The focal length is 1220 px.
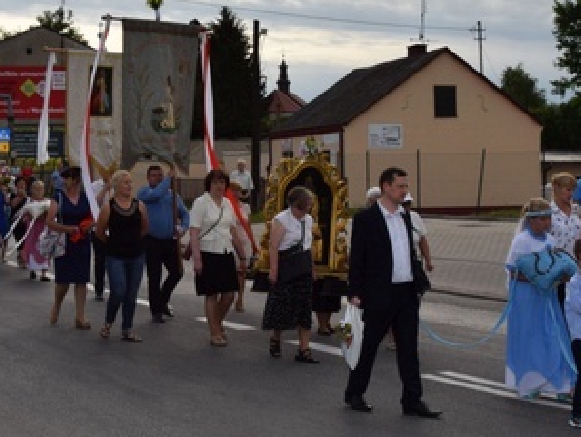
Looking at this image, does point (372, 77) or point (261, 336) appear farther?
point (372, 77)

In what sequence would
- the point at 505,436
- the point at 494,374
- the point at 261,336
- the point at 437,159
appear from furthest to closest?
the point at 437,159 → the point at 261,336 → the point at 494,374 → the point at 505,436

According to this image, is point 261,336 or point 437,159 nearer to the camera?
point 261,336

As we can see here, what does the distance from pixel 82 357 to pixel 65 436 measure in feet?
10.7

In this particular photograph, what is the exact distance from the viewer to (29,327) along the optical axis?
1296 centimetres

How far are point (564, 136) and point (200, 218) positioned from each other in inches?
2229

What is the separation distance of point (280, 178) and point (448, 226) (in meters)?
18.5

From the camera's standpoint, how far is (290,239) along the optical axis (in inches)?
440

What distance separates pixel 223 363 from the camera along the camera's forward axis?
35.3ft

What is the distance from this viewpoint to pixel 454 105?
52642 millimetres

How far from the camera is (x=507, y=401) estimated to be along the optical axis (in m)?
9.19

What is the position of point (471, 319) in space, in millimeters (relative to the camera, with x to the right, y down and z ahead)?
(2118, 1181, 14541)

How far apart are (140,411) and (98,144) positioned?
6.43 metres

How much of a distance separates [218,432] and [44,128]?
7.60 m

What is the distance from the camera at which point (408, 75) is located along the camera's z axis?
51.1m

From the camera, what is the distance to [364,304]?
868cm

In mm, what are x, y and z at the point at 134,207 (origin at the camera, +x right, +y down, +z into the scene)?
(-1583, -115, 12259)

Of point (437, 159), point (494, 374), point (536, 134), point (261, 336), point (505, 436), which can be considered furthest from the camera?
point (536, 134)

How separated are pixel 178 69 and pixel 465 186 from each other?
30717 millimetres

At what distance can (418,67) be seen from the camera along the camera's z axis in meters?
51.3

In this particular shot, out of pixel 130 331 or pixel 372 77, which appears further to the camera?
pixel 372 77

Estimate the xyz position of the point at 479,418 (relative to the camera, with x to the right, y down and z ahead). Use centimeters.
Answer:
(129, 137, 854)

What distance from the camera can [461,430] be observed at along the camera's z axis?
8.15 metres
